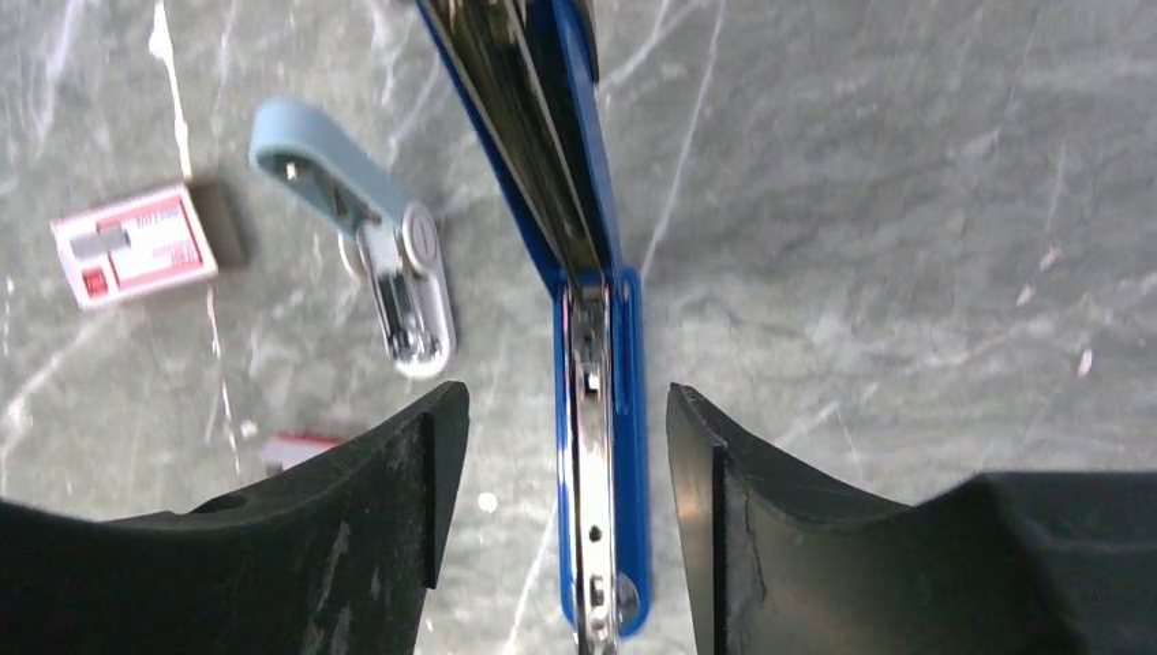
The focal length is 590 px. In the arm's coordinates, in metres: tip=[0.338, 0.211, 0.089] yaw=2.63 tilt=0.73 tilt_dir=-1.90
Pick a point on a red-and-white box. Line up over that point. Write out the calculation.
Red-and-white box: pixel (134, 251)
Spot straight below the gripper: (599, 355)
Error right in the image ≈ -0.190 m
Error up in the image ≈ 0.036 m
Image right, in the arm's axes = (cos(yaw), sin(yaw)) = (cos(2.63), sin(2.63)) = (-0.872, 0.490)
Image up, in the arm's axes = (-sin(yaw), cos(yaw)) = (-0.490, -0.872)
Move = error right × image right + error up × image up = -0.190 × (-0.872, 0.490) + 0.036 × (-0.490, -0.872) = (0.148, -0.124) m
Target = tip + move = (0.338, 0.211) + (0.148, -0.124) = (0.486, 0.087) m
Distance to move = √(0.148² + (-0.124)²) = 0.193 m
Lined up before the move (within 0.02 m)? 0.193 ≥ 0.02, so no
